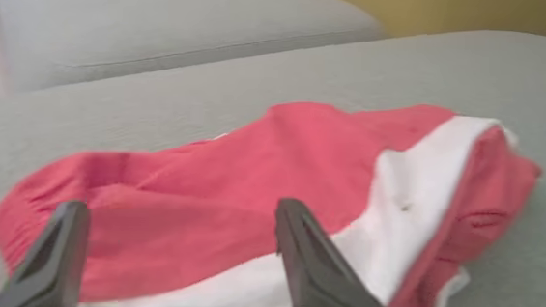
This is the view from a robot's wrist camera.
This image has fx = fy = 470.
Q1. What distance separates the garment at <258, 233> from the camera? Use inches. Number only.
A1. 6.3

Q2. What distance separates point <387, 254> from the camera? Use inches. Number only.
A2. 6.6

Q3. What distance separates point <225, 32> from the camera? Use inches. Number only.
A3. 26.4

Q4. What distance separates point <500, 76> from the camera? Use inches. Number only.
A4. 18.3

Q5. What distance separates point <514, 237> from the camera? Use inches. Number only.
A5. 10.5

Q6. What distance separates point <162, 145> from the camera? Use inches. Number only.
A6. 11.8

